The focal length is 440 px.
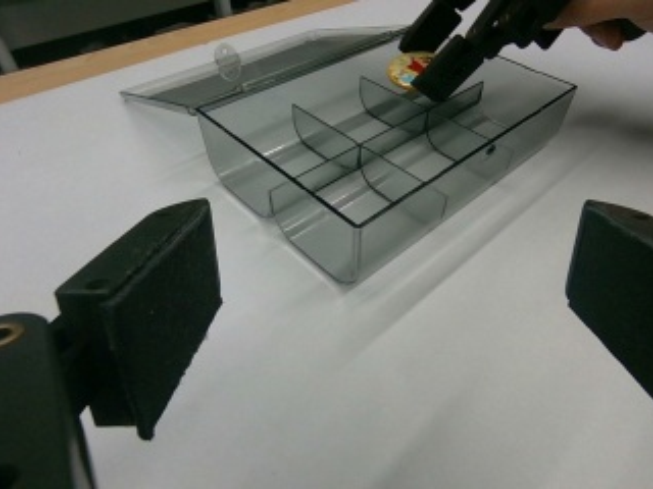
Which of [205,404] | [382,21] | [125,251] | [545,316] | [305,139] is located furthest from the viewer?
[382,21]

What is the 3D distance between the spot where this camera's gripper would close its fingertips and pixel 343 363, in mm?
85

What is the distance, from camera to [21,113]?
32.4 centimetres

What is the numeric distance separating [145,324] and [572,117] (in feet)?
1.098

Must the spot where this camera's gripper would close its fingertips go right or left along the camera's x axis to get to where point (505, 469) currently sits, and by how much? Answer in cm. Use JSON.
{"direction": "right", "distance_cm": 4.4}

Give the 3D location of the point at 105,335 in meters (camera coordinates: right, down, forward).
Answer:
(-0.033, 0.014, 0.068)

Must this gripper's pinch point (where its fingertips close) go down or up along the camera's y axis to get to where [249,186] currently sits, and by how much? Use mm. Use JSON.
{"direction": "up", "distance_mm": 32}

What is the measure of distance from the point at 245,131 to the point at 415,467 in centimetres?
19.8

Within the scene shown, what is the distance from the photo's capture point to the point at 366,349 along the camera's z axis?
0.185m

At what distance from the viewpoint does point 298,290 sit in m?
0.208

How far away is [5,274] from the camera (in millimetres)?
221

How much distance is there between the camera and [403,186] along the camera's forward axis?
255 millimetres

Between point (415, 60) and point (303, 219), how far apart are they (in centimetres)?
16.6

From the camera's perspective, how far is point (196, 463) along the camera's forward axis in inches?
6.15

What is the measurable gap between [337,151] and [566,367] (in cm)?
16.7

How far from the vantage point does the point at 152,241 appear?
8.2 cm

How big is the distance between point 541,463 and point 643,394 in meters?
0.055

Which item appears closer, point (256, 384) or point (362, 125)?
point (256, 384)

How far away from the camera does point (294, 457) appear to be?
0.156 meters

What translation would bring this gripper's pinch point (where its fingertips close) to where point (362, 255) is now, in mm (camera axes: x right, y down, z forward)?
(-3, 3, 78)

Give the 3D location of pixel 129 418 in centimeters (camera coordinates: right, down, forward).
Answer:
(-3.2, 2.8, 7.4)

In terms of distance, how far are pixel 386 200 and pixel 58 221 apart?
177mm

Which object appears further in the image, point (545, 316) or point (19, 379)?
point (545, 316)

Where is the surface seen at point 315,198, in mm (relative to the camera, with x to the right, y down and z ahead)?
(-4, -19, 184)

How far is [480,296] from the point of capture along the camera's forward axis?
0.661 ft

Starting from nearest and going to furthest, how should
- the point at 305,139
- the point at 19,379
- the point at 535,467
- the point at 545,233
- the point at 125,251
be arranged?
the point at 19,379, the point at 125,251, the point at 535,467, the point at 545,233, the point at 305,139

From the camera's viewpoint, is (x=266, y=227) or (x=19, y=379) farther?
(x=266, y=227)
